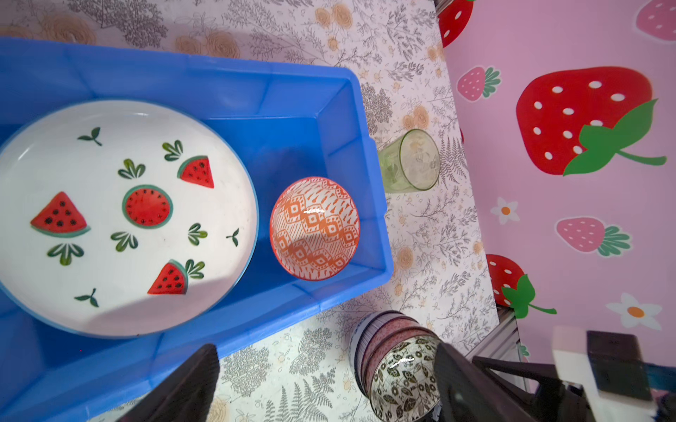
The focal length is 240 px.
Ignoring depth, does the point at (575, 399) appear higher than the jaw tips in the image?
no
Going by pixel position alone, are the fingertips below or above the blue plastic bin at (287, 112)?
below
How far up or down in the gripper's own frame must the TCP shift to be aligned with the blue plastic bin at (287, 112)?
up by 0.068 m
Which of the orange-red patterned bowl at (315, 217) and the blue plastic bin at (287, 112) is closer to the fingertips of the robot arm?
the orange-red patterned bowl
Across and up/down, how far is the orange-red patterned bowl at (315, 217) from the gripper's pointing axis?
left by 0.015 m and down by 0.057 m
